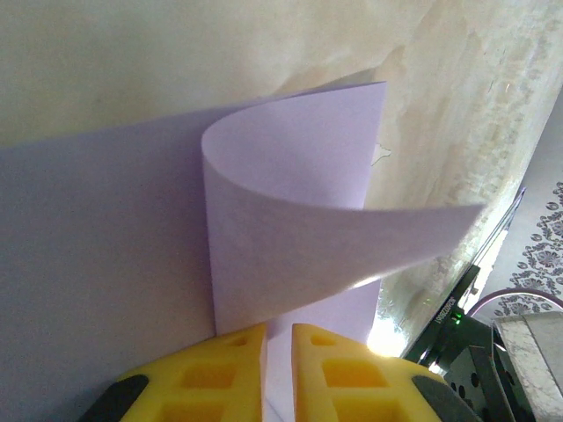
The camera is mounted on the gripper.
(1) How far should the fingers shift up or down, in the wrist frame, to be in line with the paper at (x=106, y=268) in cm?
Solution: up by 4.0
(2) Is the paper at (x=106, y=268) to your left, gripper-wise?
Solution: yes
